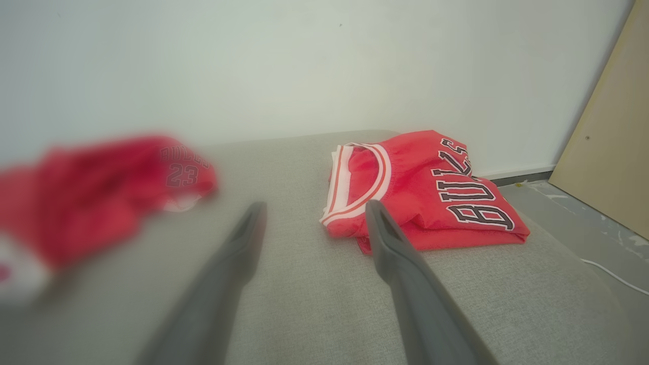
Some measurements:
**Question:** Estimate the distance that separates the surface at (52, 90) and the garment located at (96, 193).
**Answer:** 47.8 centimeters.

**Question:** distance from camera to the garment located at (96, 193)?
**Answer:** 26.1 centimeters.

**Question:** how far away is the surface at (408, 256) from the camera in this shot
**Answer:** 8.0 centimeters.

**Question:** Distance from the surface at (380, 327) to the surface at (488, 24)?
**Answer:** 79.8 centimeters.

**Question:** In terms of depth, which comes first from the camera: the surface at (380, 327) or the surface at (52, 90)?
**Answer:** The surface at (380, 327).

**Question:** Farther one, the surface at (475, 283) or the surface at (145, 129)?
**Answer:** The surface at (145, 129).

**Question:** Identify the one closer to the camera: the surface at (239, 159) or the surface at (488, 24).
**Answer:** The surface at (239, 159).

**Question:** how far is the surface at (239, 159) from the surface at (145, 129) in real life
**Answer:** 36.6 centimeters.

